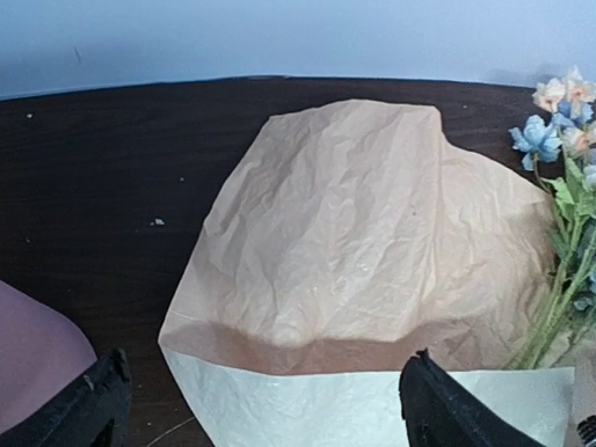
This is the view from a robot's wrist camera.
[INFO] range to the bouquet at (x=581, y=302) from gripper tips: 37.7 centimeters
